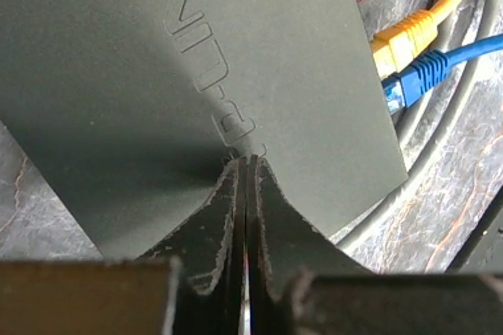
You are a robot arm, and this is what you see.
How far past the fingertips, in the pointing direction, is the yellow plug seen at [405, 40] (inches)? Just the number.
1.9
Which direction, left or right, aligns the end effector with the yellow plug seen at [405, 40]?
right
